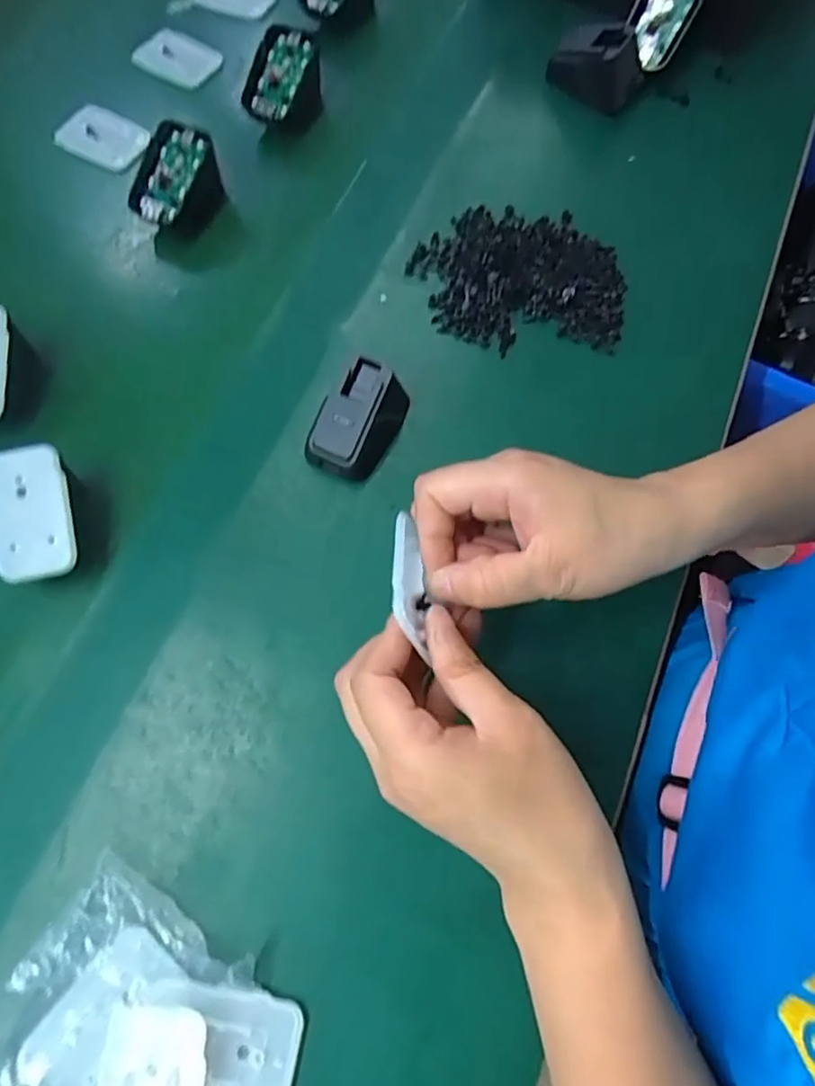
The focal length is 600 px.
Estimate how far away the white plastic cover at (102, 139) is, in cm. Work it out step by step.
Edges: (66, 120), (140, 157)
Actual size ≈ 6.4 cm
Apparent size = √((140 − 66)² + (157 − 120)²) = 83 px
Depth = focal length × actual size ÷ apparent size = 600 × 6.4 ÷ 83 = 46.3 cm
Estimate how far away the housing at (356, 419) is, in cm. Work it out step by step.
Edges: (385, 366), (331, 474)
Actual size ≈ 7.0 cm
Apparent size = √((385 − 331)² + (474 − 366)²) = 121 px
Depth = focal length × actual size ÷ apparent size = 600 × 7.0 ÷ 121 = 34.7 cm
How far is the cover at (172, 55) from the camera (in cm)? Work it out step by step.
Edges: (143, 43), (213, 76)
Actual size ≈ 6.4 cm
Apparent size = √((213 − 143)² + (76 − 43)²) = 77 px
Depth = focal length × actual size ÷ apparent size = 600 × 6.4 ÷ 77 = 49.9 cm
